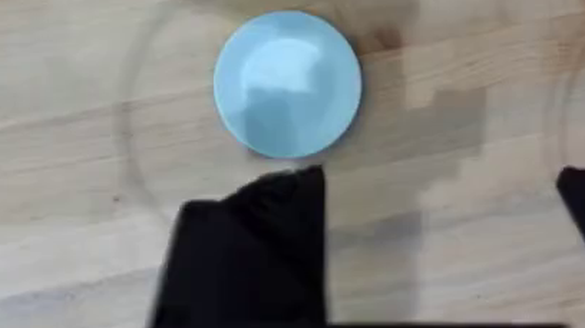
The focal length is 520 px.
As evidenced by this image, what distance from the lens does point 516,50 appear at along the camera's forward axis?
0.409m

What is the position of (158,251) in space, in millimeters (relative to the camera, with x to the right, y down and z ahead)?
(-111, 72, 446)

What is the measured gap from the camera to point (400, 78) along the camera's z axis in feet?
1.358

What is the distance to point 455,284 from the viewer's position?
452 millimetres

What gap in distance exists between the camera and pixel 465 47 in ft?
1.340

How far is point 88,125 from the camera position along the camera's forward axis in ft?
1.388

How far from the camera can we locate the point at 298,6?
0.403 m

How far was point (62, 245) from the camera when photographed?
44.4cm

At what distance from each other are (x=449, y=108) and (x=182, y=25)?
22.2 centimetres

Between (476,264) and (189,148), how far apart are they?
0.263 meters

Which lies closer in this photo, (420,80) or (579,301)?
(420,80)

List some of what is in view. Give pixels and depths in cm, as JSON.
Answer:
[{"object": "blue plate", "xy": [288, 83], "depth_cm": 41.2}]

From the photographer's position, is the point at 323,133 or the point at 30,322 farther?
the point at 30,322

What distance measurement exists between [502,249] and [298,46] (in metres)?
0.246

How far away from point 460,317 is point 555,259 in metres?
0.097

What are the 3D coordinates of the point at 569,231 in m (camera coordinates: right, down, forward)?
(0.240, 0.058, 0.441)

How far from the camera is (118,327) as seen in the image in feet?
1.510
